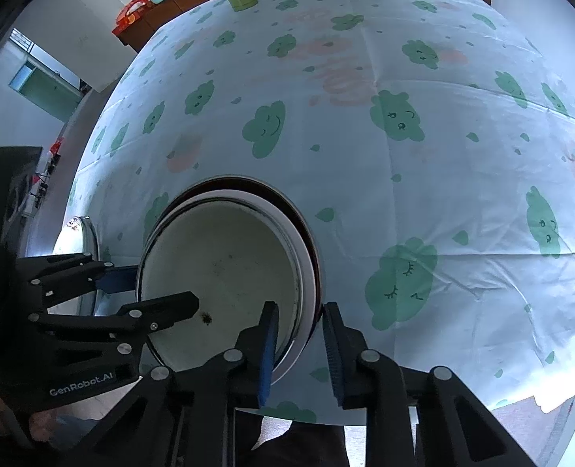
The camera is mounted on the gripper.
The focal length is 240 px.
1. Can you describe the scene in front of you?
My black gripper is at a round, pale dish with a dark rim behind it, on a table covered by a light cloth with green leaf-like shapes. Part of another round, shiny object is at the left, and there is some clutter beyond the table's edge.
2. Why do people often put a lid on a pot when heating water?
A lid keeps the heat in, so the water boils sooner.
3. With the cream bowl at x=224, y=275 as zero, what's the depth of the spot at x=147, y=121 in cm?
16.2
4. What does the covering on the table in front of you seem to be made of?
Plastic or coated fabric
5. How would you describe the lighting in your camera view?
Fairly dim and cool-toned
6. How far is the pale blue cloth at x=414, y=172 from me, looking through this camera in cm?
17.2
7. Estimate depth: the point at x=288, y=206. Report lengths in cm.
12.4
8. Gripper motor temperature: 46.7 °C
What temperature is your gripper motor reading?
My gripper motor is reading 46.7 °C.
